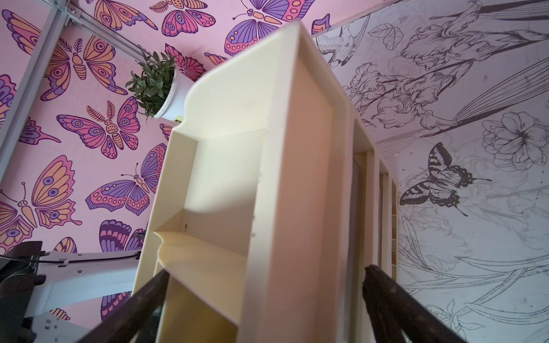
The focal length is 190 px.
1. From this vantage point, how far off is pixel <212, 139>? Write numbers in words.
seven inches
2. What is the distance between pixel <487, 137> and pixel <475, 35>, measured point to point? Write numbers in words.
five inches
3. what is distance of pixel <104, 56> to the camera
Write numbers in words.
twenty-four inches
